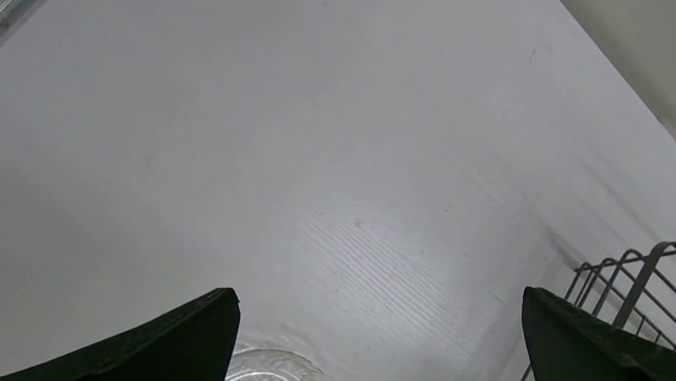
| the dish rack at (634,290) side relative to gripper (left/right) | right |
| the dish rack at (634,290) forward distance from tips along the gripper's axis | 11.5 cm |
